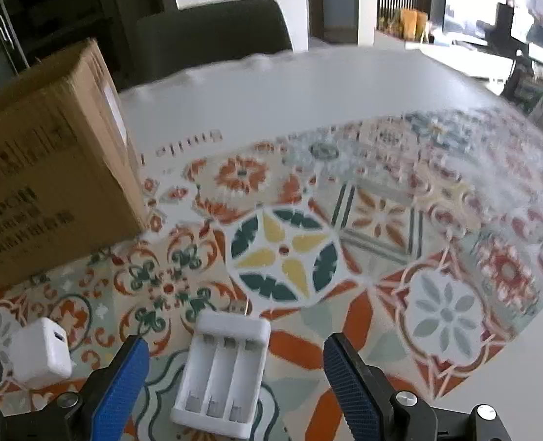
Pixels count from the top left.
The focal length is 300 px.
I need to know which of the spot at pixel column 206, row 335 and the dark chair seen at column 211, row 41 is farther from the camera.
the dark chair seen at column 211, row 41
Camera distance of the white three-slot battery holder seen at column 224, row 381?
15.9 centimeters
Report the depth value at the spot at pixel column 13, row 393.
14.3 centimeters
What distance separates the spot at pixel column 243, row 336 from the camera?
17.0 centimeters
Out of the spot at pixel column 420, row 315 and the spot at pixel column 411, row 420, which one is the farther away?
the spot at pixel column 420, row 315
